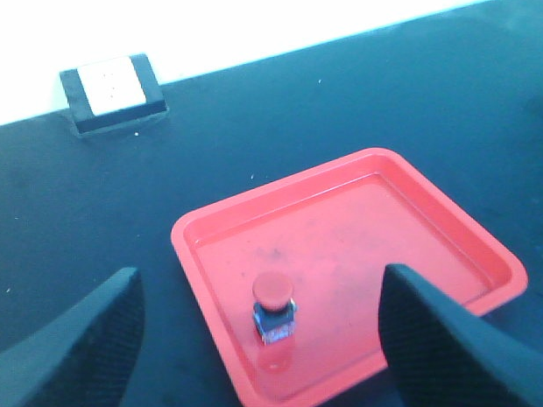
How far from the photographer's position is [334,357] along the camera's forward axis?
1.432 feet

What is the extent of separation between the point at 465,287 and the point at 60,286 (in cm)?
45.5

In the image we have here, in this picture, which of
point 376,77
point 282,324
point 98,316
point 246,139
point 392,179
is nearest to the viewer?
point 98,316

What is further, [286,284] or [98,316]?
[286,284]

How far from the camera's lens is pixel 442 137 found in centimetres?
67.7

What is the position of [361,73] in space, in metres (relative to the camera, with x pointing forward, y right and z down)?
(0.816, 0.170, -0.248)

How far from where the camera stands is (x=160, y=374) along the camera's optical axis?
0.429m

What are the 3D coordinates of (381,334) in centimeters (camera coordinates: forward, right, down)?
(12.2, 3.0, 3.6)

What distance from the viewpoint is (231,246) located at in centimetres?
53.3

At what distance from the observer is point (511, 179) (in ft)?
2.000

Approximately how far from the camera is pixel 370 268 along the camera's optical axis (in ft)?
1.669

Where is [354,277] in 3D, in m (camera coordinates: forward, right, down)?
(0.499, 0.094, 0.084)

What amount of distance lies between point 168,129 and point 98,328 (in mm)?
647

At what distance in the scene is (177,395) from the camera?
1.364ft

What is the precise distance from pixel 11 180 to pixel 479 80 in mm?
793

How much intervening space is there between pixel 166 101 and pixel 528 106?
616mm

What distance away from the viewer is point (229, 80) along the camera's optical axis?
31.73 inches

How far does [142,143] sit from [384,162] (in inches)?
14.57

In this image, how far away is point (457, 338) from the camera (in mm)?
83

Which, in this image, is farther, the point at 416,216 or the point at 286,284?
the point at 416,216

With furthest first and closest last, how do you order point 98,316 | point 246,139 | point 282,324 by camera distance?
point 246,139 > point 282,324 > point 98,316

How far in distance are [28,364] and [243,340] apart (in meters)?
0.392

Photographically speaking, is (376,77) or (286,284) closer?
(286,284)
